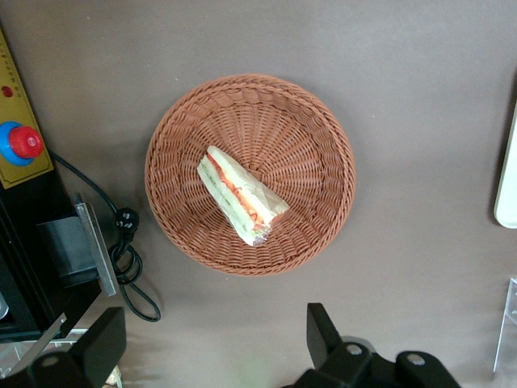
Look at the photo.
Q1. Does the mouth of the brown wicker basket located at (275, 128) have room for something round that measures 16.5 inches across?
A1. No

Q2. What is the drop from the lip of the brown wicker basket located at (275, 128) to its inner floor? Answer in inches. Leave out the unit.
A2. 1.6

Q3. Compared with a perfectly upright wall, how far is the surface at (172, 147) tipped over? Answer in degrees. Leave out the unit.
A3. 32

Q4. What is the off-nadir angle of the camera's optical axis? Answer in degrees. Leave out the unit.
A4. 19

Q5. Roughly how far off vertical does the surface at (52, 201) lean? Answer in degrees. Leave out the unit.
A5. 4

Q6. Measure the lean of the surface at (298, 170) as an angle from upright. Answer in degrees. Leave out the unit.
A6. 86

